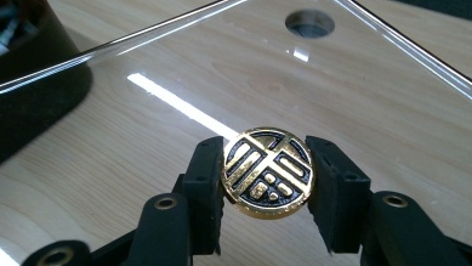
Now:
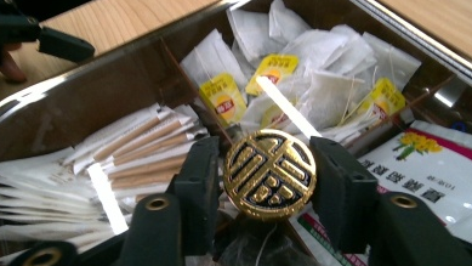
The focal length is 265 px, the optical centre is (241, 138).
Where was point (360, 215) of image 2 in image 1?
on the gripper
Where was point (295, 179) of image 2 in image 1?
moved
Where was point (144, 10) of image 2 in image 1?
out of view
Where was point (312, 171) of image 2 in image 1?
moved
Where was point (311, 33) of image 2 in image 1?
out of view
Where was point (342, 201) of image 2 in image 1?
on the gripper
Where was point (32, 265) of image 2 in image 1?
on the gripper
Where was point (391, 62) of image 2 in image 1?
out of view
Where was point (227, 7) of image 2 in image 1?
out of view
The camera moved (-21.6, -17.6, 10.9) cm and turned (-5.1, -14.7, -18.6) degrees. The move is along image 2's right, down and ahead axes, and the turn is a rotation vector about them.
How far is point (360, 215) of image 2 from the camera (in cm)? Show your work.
Match in image 1: it moves with the camera, so can't triangulate
Depth by eye ≈ 7.1 cm
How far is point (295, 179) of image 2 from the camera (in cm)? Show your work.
Match in image 1: it moved, so can't triangulate
Depth by eye ≈ 8.6 cm
